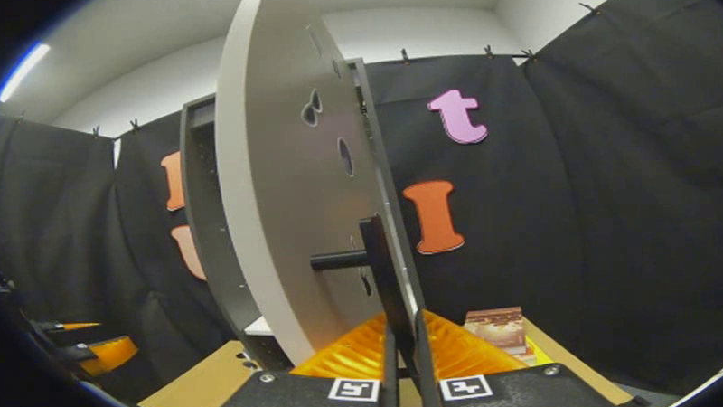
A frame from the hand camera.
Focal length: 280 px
Looking through the camera, the surface at (173, 263) is about 916 mm away.
Measured from the camera, the surface at (361, 336) is 112 mm away.
In this image, the depth of the surface at (355, 368) is roughly 84 mm.
The distance between the camera and the surface at (204, 302) comes out to 970 mm.
The z-distance from the camera to the surface at (192, 334) is 920 mm.
The range from the camera to the surface at (391, 306) is 117 mm.
